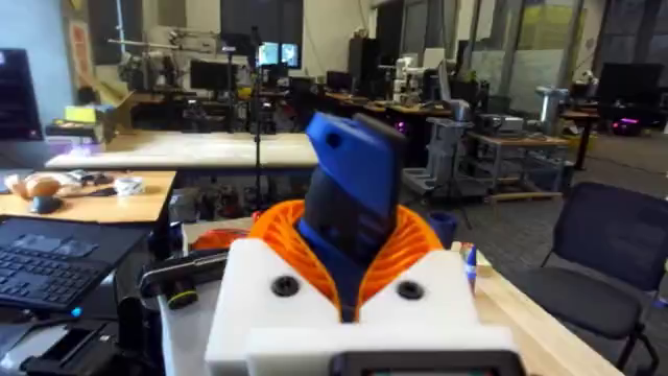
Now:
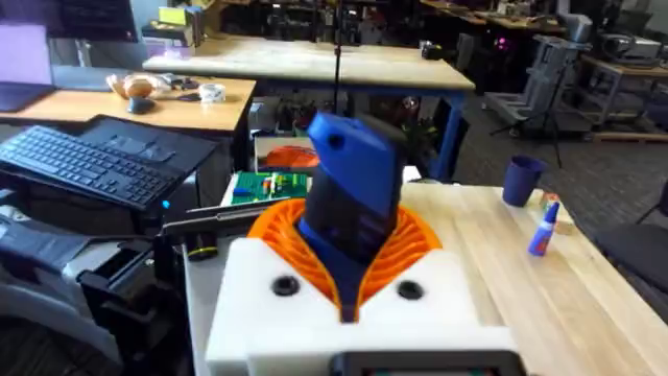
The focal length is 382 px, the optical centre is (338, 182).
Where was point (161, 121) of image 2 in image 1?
[74, 218]
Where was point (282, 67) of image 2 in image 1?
[201, 157]
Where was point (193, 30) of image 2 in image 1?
[104, 127]
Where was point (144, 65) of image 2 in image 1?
[49, 164]
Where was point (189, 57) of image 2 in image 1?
[100, 153]
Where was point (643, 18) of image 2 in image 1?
[507, 100]
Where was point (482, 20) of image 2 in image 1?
[382, 107]
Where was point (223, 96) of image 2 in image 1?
[142, 188]
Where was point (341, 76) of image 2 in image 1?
[262, 161]
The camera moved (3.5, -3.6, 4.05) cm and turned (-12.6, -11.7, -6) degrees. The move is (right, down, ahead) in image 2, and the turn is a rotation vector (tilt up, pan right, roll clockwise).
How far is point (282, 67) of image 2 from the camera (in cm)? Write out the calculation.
Match in image 1: (201, 157)
Lens distortion: small
Corrected for the turn = (201, 157) rotated by (12.6, 11.7, 6) degrees = (288, 63)
Parallax in x = 288 - 282 = 6 px, too small to triangulate
Depth ≈ 223.7 cm
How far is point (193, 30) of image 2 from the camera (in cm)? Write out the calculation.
Match in image 1: (104, 127)
Lens distortion: small
Corrected for the turn = (104, 127) rotated by (12.6, 11.7, 6) degrees = (201, 27)
Parallax in x = 201 - 193 = 8 px, too small to triangulate
Depth ≈ 240.4 cm
